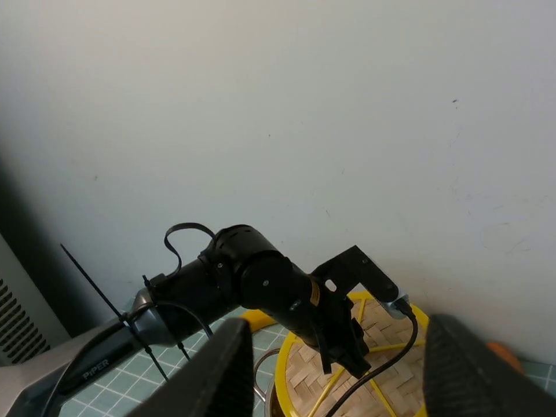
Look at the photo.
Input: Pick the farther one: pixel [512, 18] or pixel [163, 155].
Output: Pixel [163, 155].
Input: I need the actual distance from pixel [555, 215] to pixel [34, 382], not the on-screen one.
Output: 0.561m.
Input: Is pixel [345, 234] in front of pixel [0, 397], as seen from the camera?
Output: No.
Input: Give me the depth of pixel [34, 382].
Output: 0.458m.
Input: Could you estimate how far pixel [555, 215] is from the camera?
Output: 0.591m.
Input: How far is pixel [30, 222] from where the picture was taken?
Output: 1.210m.
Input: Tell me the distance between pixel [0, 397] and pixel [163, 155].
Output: 0.475m.
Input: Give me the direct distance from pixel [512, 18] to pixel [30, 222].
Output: 1.069m.
